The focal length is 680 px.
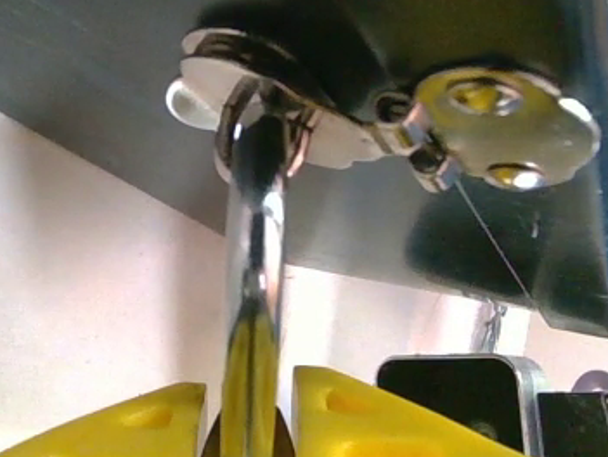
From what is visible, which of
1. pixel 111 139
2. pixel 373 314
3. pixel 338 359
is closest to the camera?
pixel 111 139

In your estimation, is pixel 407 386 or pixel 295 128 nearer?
pixel 295 128

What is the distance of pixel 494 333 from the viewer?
455mm

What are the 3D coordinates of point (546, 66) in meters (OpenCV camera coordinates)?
(0.019, -0.013, 0.055)

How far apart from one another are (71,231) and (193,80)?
63 mm

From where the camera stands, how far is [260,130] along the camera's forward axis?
0.210 feet

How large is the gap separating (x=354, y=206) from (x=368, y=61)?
55 millimetres

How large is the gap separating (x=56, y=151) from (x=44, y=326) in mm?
31

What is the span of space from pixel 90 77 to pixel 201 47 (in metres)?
0.024

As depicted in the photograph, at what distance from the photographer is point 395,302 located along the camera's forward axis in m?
0.288

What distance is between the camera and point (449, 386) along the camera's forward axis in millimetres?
195

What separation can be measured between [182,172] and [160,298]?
0.135 feet

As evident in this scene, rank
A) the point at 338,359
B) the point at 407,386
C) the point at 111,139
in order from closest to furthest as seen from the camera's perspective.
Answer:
the point at 111,139 < the point at 407,386 < the point at 338,359

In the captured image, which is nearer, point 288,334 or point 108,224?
point 108,224

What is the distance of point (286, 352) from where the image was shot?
8.02 inches

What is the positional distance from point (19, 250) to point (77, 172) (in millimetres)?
17

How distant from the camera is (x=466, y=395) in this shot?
0.192 metres

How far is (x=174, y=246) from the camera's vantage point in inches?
5.83

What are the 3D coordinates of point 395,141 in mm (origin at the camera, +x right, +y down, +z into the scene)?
(9, -9, 72)

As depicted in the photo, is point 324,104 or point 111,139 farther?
point 111,139

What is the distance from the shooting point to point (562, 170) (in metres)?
0.070

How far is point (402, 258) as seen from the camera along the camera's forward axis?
0.144 m

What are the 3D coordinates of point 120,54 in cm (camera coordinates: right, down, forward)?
(-2.0, -1.9, 7.1)
